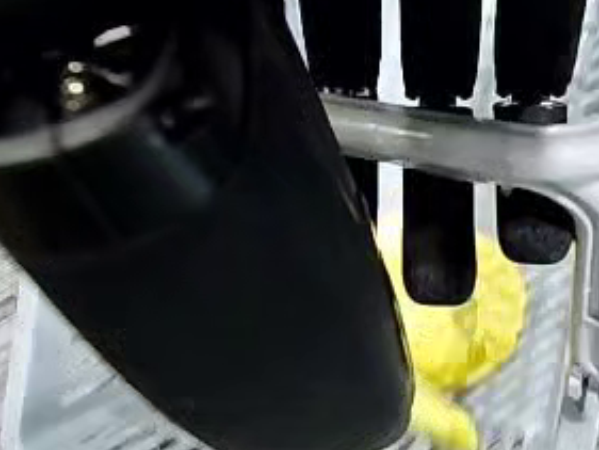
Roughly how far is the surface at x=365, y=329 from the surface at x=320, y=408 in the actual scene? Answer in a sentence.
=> Measured in 3D, the distance from the surface at x=365, y=329 to the surface at x=320, y=408 is 11 millimetres.
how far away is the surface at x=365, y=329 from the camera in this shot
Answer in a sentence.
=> Looking through the camera, the surface at x=365, y=329 is about 76 millimetres away.
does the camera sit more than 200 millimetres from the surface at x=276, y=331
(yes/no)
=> no
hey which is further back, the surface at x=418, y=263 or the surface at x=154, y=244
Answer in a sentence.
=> Seen from the camera, of the surface at x=418, y=263 and the surface at x=154, y=244 the further one is the surface at x=418, y=263.
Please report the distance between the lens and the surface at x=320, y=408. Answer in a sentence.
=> The surface at x=320, y=408 has a depth from the camera of 79 millimetres.
